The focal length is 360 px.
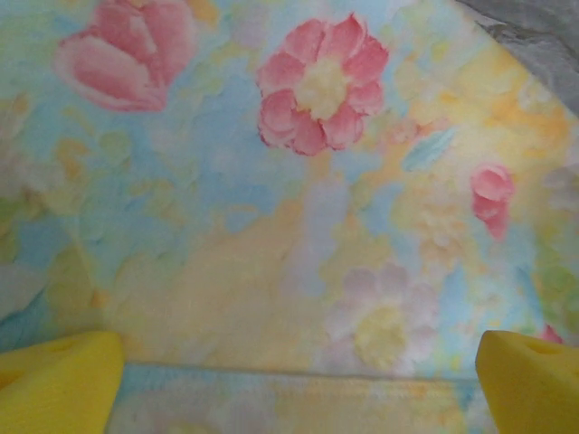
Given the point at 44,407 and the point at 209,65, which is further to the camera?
the point at 209,65

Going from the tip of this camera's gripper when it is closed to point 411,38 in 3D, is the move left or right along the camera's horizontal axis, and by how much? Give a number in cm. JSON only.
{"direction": "right", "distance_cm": 4.8}

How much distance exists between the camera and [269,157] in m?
0.120

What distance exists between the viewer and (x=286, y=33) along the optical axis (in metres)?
0.124

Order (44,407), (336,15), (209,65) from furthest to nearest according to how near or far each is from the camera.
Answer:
(336,15) → (209,65) → (44,407)

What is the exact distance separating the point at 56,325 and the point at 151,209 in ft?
0.128

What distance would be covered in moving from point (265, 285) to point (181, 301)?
0.027 metres

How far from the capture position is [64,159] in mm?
94

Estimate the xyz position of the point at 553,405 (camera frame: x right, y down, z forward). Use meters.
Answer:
(0.050, 0.036, 0.067)

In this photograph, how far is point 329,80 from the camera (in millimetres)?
130

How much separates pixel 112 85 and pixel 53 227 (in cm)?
4.2

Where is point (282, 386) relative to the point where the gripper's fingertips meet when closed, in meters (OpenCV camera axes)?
(-0.005, 0.022, 0.026)

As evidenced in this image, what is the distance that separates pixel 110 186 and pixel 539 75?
22.4cm

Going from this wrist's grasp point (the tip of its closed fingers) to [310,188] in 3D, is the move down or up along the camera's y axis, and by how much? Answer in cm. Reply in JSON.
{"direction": "up", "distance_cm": 4.5}

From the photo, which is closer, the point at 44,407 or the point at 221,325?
the point at 44,407

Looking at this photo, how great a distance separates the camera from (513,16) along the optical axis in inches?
7.30

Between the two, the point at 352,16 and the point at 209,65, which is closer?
the point at 209,65

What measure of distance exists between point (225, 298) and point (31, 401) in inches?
2.23

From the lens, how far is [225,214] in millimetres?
114

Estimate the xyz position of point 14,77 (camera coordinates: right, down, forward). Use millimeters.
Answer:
(-71, -35, 89)

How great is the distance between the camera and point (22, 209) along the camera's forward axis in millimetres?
90

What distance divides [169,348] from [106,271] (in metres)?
0.029

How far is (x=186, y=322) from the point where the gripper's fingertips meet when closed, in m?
0.038

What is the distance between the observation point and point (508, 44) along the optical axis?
0.184m

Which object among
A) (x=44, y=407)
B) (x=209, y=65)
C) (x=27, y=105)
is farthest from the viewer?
(x=209, y=65)

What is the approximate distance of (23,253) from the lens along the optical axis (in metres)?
0.090

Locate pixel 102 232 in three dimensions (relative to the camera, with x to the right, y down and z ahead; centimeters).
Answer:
(-5.3, 0.4, 9.8)
